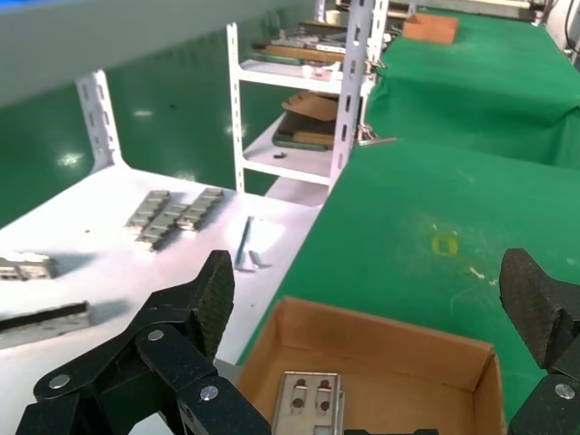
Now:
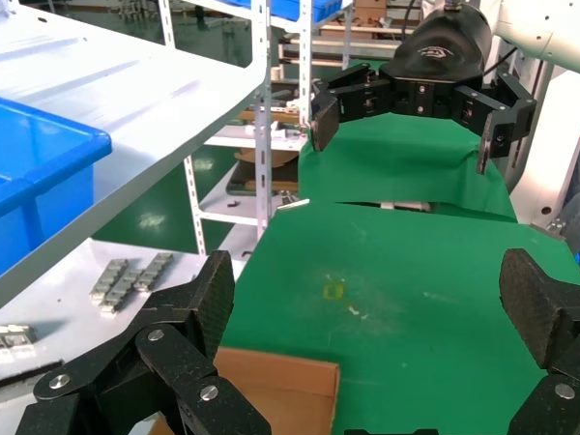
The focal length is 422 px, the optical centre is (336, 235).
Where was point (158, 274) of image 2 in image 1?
[206, 211]
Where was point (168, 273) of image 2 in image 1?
[218, 211]
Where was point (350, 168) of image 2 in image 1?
[424, 118]
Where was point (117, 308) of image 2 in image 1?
[156, 247]
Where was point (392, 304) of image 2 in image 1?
hidden
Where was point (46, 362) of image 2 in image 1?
[67, 303]
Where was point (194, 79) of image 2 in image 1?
out of view
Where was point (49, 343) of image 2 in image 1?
[72, 281]
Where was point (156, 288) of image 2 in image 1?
[204, 227]
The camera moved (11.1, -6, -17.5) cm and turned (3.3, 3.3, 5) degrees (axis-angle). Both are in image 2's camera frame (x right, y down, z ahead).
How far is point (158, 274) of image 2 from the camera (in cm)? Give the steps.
Same point in image 1: (206, 211)
Lens distortion: small
Without the rotation = (206, 211) rotated by (-3.3, -3.3, -5) degrees = (178, 248)
Shift in y = 248 - 274 = -26 px
Pixels from centre = 248 - 235 = 13 px
Depth = (focal length * move down - pixels from centre * move ahead) / shift = (422 * (-6) - 13 * (-17.5)) / (-26) = (-2532 - (-227.5)) / (-26) = -2304.5 / (-26) = 88.6 cm
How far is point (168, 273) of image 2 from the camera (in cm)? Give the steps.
Same point in image 1: (218, 211)
Lens distortion: small
Without the rotation = (218, 211) rotated by (-3.3, -3.3, -5) degrees = (191, 247)
Shift in y = 247 - 273 = -26 px
Pixels from centre = 247 - 235 = 12 px
Depth = (focal length * move down - pixels from centre * move ahead) / shift = (422 * (-6) - 12 * (-17.5)) / (-26) = (-2532 - (-210)) / (-26) = -2322 / (-26) = 89.3 cm
